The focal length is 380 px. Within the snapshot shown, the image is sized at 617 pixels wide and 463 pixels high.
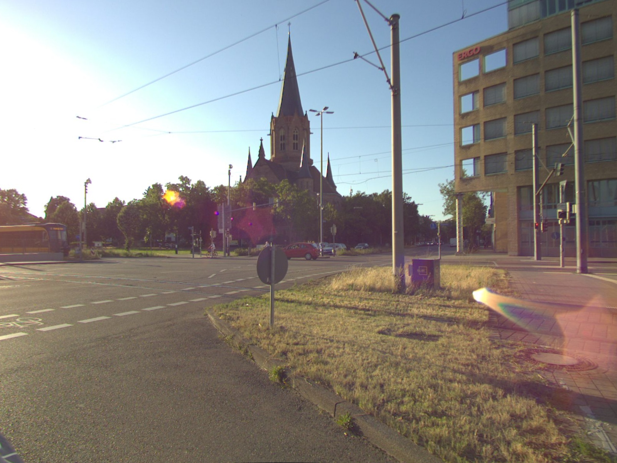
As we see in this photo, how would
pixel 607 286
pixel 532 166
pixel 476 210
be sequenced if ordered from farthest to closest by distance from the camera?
1. pixel 476 210
2. pixel 532 166
3. pixel 607 286

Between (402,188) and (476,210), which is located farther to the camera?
(476,210)

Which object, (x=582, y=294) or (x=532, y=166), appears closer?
(x=582, y=294)

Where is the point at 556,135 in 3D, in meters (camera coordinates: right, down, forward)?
(23.01, -8.74, 37.47)

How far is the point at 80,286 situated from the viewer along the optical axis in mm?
12531

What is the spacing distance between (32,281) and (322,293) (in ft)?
37.2

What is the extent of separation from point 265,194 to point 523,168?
4976 centimetres

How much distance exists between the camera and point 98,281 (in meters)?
13.8

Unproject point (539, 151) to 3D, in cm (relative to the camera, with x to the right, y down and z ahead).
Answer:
(2211, -747, 3849)

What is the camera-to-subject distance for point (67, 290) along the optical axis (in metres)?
11.3

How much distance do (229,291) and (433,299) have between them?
5.48 meters

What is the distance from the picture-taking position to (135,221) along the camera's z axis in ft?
169

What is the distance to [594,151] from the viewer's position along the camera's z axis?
35.9 m

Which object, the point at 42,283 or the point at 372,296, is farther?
the point at 42,283

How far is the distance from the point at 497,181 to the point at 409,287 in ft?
117

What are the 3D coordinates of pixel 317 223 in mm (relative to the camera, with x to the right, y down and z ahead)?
(1513, -1586, 74293)

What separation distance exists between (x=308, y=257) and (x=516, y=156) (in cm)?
2389

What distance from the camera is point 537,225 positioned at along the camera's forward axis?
41479 millimetres

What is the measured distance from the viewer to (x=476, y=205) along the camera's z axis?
173 feet

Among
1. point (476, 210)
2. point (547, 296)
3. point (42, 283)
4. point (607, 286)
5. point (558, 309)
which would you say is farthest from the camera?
point (476, 210)

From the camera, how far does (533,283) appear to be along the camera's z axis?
40.3 feet

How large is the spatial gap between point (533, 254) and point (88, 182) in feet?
217

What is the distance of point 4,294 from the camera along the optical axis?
999 centimetres
